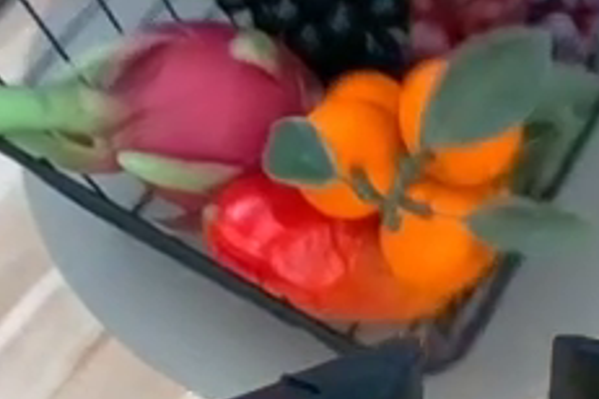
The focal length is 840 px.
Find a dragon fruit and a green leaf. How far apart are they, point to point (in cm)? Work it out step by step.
Dragon fruit: pixel (159, 110), depth ≈ 30.6 cm
Green leaf: pixel (299, 161), depth ≈ 27.7 cm
Difference in the image plane ≈ 5.9 cm
Depth difference = 30.6 − 27.7 = 2.9 cm
Total distance = √(difference in the image plane² + depth difference²) = √(5.9² + 2.9²) = 6.6 cm
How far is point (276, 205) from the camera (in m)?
0.31
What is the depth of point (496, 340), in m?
0.39
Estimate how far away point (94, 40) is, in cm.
44.7
